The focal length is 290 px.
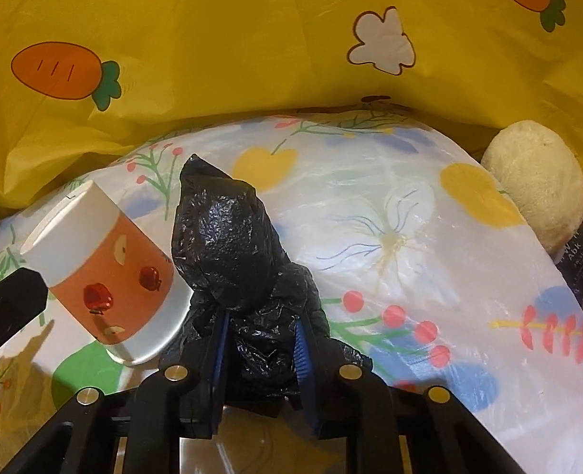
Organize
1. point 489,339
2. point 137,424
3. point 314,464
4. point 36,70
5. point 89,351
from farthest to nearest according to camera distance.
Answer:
point 36,70, point 89,351, point 489,339, point 314,464, point 137,424

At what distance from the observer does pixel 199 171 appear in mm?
122

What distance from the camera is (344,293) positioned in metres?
0.15

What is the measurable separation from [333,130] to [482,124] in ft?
0.63

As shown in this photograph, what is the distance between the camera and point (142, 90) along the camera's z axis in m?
0.26

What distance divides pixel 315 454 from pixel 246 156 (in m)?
0.24

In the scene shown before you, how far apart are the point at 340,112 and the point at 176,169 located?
0.18m

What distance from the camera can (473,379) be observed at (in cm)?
11.2

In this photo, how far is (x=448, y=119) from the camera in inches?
10.93

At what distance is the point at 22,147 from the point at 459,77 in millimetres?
503

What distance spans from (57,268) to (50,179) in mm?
283

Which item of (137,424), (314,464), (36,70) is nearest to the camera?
(137,424)

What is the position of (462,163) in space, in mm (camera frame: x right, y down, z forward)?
(150, -64, 221)

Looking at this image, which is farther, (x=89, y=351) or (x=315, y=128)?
(x=315, y=128)

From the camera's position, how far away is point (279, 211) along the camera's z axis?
0.21 m

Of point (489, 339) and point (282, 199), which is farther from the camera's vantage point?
point (282, 199)

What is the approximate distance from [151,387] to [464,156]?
28.1 cm

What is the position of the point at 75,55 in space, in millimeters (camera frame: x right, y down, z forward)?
(-246, -220, 227)

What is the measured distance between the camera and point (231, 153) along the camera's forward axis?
270mm

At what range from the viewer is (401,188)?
0.20 meters

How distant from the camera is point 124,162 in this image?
282 mm

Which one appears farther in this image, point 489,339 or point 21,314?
point 489,339

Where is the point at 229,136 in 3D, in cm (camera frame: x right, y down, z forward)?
(-6.0, -10.1, 28.1)
